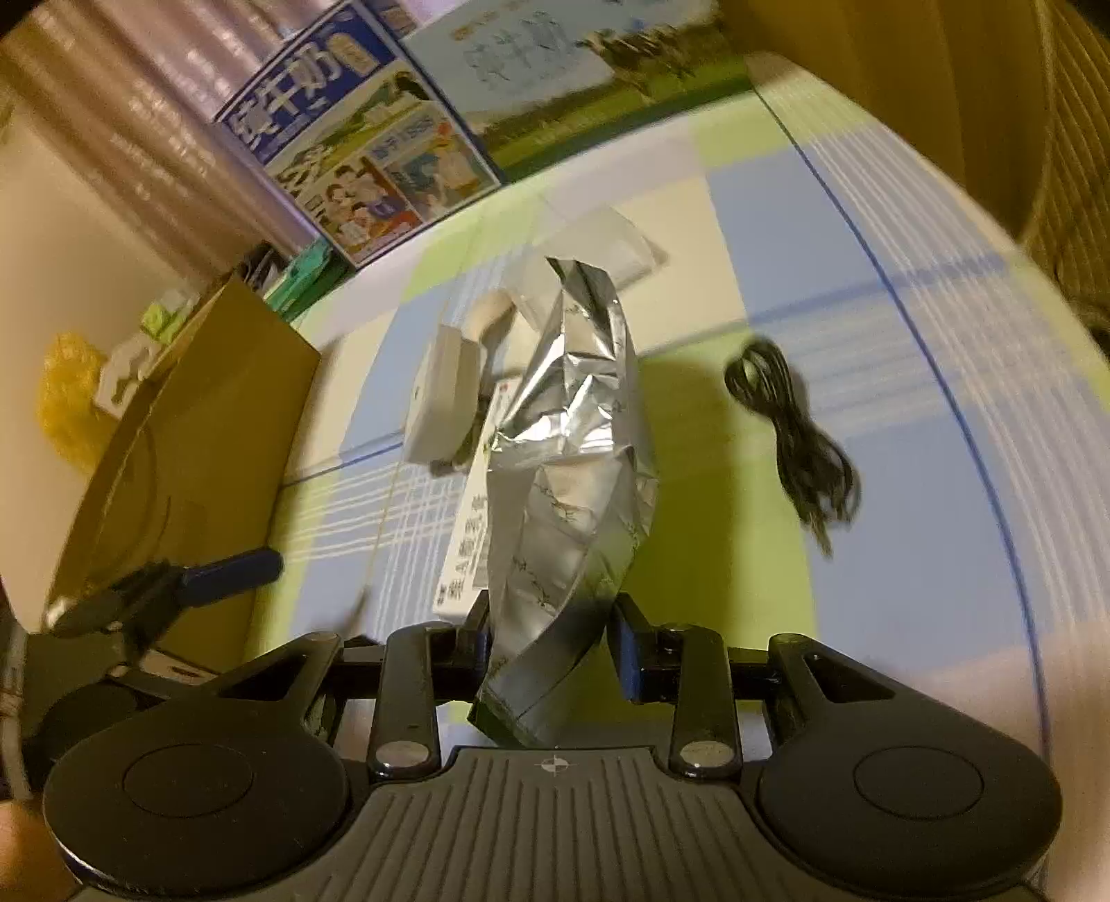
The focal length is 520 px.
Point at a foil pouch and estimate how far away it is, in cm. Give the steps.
Position in the image: (572, 480)
Endpoints: (488, 496), (652, 515)
Apparent span = √((652 − 488)² + (515 − 496)²) = 165 px
True span ≈ 4.3 cm
Distance from the camera = focal length × true span / apparent span = 520 × 4.3 / 165 = 13.6 cm
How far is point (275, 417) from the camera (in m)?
0.406
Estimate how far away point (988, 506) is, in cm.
13.7
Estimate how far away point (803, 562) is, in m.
0.168
